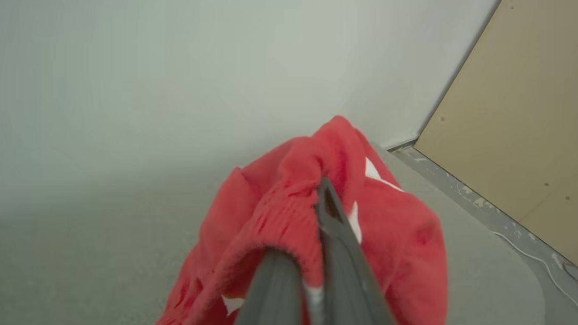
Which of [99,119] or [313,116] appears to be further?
[313,116]

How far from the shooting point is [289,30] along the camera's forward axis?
540 mm

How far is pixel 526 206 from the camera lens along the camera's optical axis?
106.4 centimetres

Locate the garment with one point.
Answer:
(407,240)

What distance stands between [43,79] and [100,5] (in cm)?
12.7

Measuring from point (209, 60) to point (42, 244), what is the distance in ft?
1.191

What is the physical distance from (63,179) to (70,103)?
13.9 centimetres

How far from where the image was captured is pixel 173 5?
39.8cm

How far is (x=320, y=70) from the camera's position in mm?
656

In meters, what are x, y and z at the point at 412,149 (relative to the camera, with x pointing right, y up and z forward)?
(0.687, 0.075, 1.399)

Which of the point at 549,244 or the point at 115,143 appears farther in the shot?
the point at 549,244

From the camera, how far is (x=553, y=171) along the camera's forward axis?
973 mm

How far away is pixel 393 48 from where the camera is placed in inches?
30.95

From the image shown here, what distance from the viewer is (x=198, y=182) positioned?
0.385m

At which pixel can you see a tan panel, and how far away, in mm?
(556,107), 932 mm

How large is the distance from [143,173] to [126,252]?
28.5 cm

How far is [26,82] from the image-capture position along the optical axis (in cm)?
34.4

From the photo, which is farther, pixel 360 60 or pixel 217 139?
pixel 360 60

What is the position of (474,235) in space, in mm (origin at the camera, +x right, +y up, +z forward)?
(332, -131, 429)
